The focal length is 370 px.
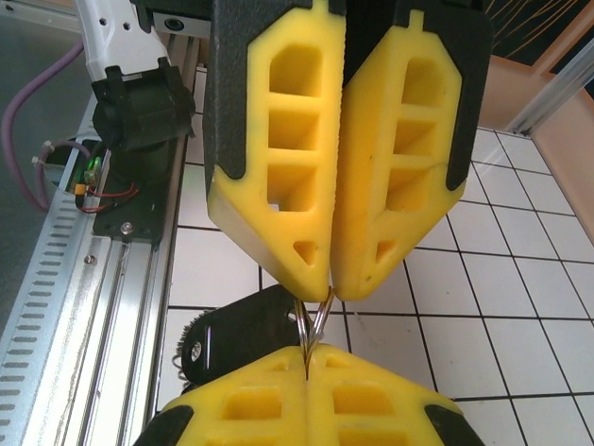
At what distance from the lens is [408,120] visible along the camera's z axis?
0.272 ft

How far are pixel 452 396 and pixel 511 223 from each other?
33.5 cm

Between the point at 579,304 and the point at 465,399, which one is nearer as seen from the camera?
the point at 465,399

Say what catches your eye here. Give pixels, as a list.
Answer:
- keys (233,342)

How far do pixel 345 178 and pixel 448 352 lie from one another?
1.412 feet

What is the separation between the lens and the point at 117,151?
0.410 metres

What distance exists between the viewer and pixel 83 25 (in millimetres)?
326

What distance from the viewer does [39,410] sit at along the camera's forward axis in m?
0.305

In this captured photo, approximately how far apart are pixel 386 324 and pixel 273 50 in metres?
0.420

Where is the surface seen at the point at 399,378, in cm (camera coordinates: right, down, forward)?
(2.0, 3.0, 7.2)

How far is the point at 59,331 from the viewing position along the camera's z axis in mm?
341

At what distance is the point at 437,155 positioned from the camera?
3.39 inches

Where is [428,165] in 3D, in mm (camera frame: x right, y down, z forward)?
(30, -13, 86)

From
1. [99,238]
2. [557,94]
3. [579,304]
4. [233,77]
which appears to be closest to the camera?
[233,77]

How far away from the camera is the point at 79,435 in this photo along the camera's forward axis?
30.5 centimetres

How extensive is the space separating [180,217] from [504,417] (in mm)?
443

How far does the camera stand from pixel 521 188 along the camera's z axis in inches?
26.99

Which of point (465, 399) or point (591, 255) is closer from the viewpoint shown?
point (465, 399)
